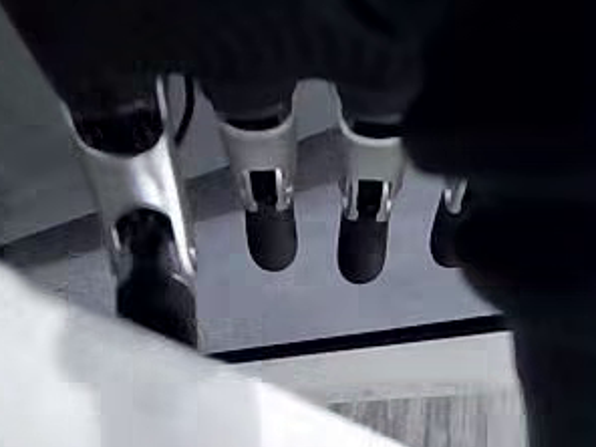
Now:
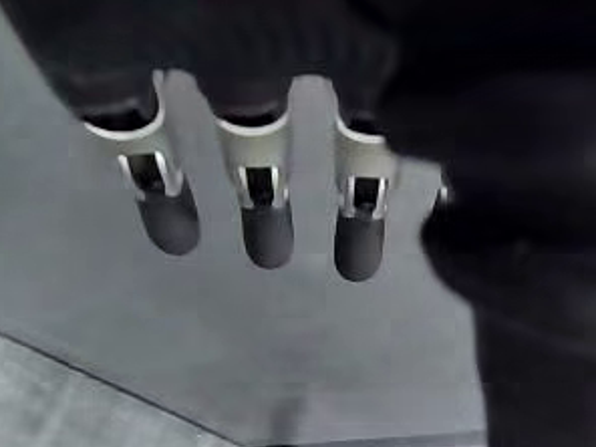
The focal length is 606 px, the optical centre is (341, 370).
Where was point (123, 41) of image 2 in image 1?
on the gripper
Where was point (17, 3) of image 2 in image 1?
on the gripper
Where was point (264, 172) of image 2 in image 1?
on the gripper
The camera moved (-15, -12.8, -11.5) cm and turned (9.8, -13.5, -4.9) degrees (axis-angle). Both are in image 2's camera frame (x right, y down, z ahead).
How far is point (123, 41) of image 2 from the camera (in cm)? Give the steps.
Same point in image 1: it moves with the camera, so can't triangulate
Depth ≈ 7.3 cm
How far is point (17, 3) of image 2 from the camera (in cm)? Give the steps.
Same point in image 1: it moves with the camera, so can't triangulate
Depth ≈ 7.4 cm
